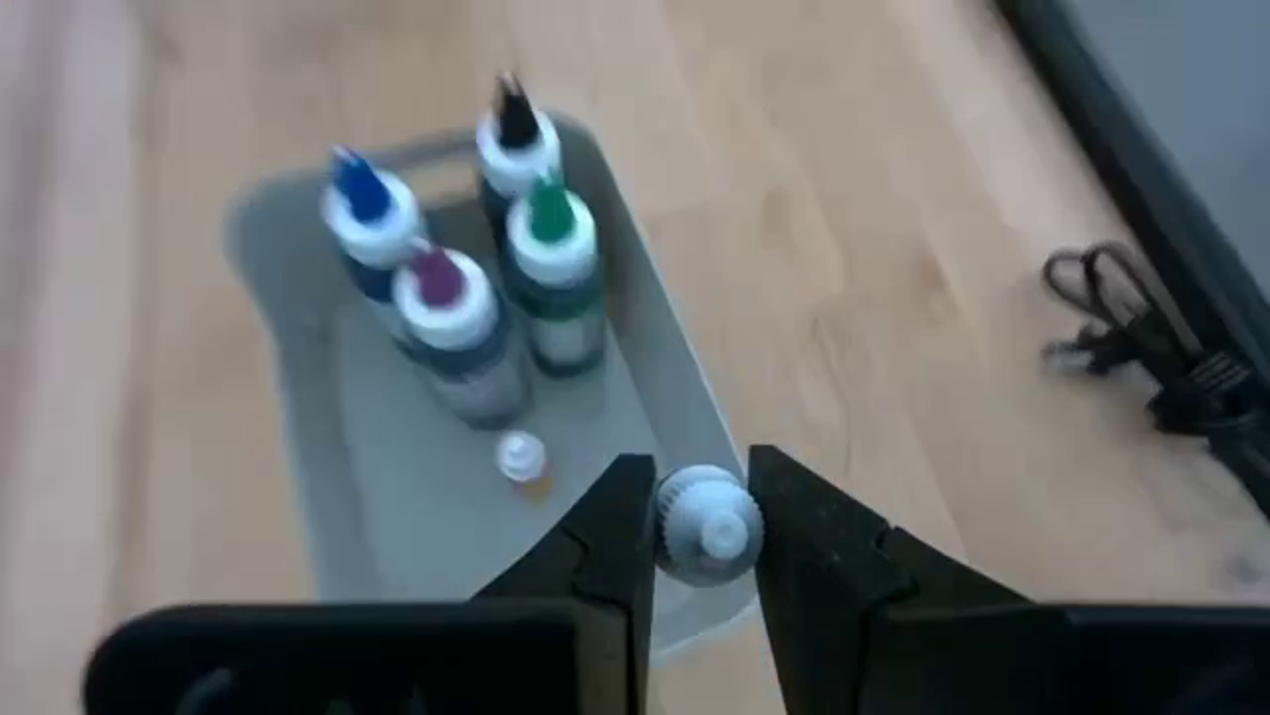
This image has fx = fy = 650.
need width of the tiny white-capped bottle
I'd say 2.0 cm.

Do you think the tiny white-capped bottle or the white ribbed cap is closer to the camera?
I'd say the white ribbed cap.

